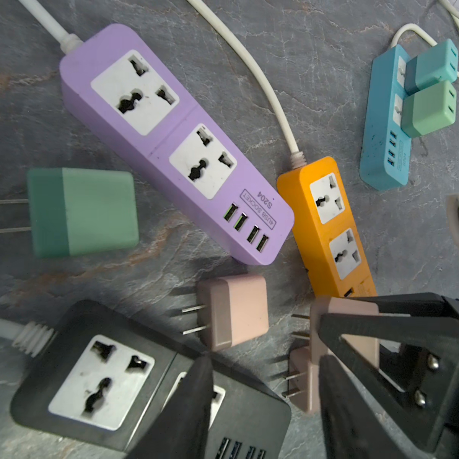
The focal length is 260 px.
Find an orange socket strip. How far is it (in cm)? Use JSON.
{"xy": [311, 188], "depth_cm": 21.4}
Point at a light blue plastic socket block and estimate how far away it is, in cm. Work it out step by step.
Position in the image: (387, 144)
Opposite edges: (381, 190), (396, 46)
Size in the image = sqrt((396 - 381)^2 + (190 - 46)^2) = 145 px
Actual size ≈ 16.1 cm
Distance = focal length * actual size / size in the image = 260 * 16.1 / 145 = 28.9 cm
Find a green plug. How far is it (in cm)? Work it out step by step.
Position in the image: (428, 110)
Opposite edges: (421, 90), (436, 130)
Size in the image = sqrt((436 - 421)^2 + (130 - 90)^2) = 43 px
Actual size ≈ 4.5 cm
Distance = focal length * actual size / size in the image = 260 * 4.5 / 43 = 27.2 cm
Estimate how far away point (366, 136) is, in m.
0.304
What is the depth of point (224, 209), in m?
0.168
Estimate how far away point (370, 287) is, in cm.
25.0
